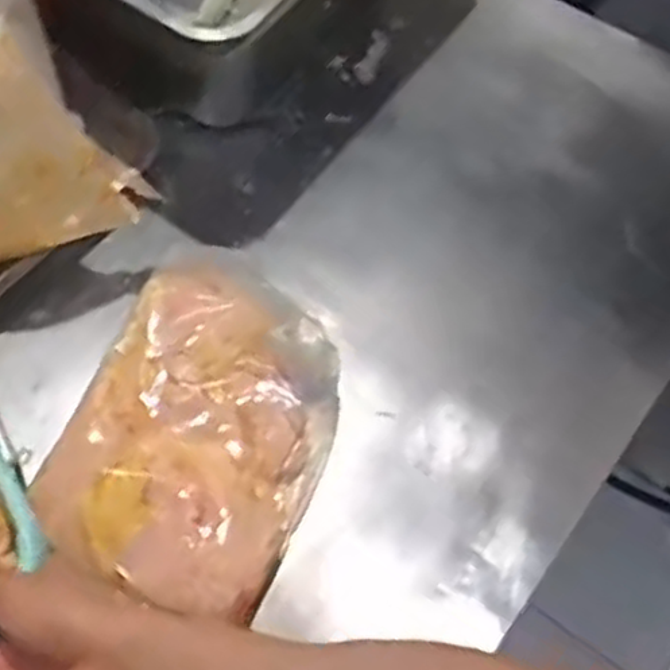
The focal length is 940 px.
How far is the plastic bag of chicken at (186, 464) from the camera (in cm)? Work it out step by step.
Edge pixels: (280, 292), (123, 586)
True size ≈ 24.9 cm
Size in pixels = √((280 - 123)² + (586 - 292)²) = 333 px
Distance = focal length · true size / size in pixels = 940 · 24.9 / 333 = 70.3 cm
